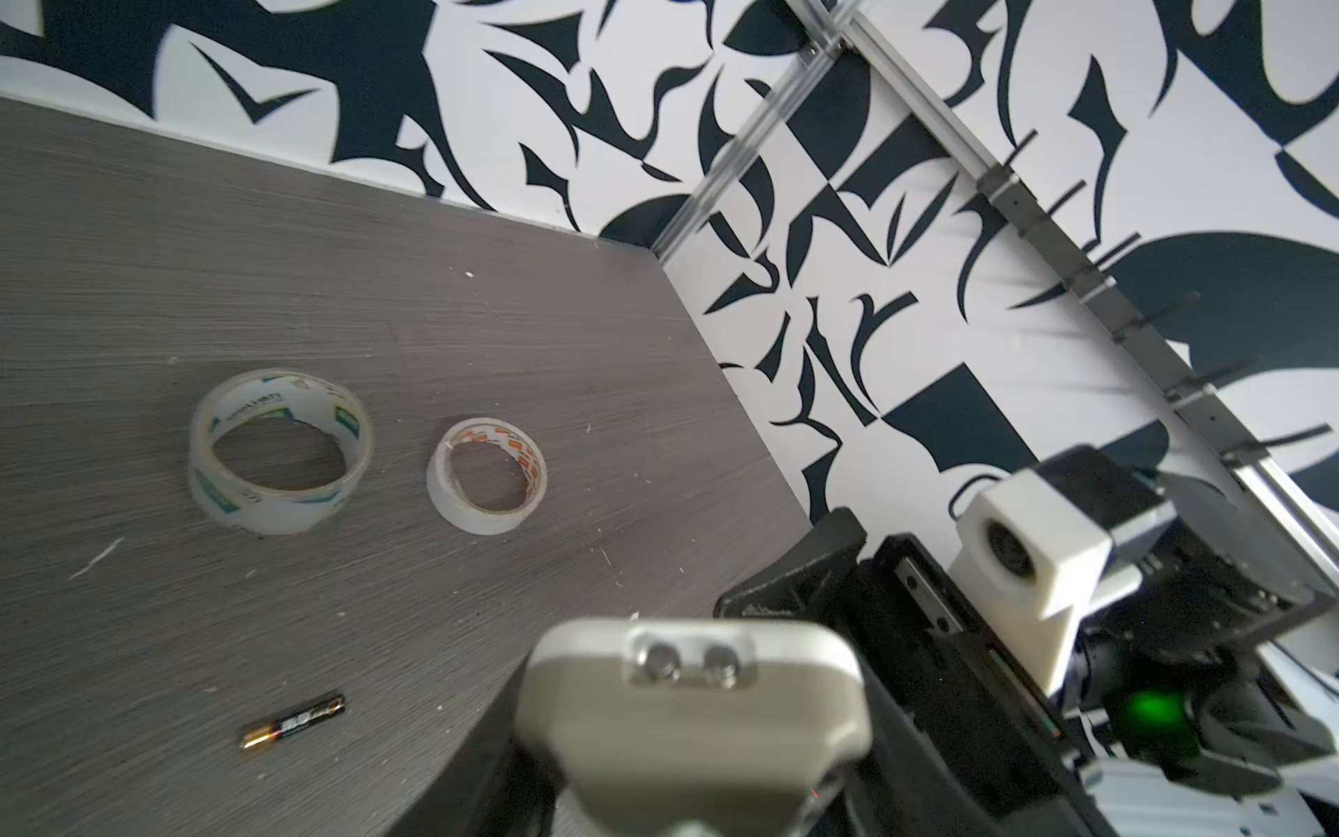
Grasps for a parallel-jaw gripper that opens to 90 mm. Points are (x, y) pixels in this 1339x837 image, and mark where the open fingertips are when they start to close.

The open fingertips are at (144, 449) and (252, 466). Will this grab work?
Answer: Yes

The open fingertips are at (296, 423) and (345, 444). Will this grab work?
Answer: No

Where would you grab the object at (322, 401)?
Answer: [[328, 464], [379, 472]]

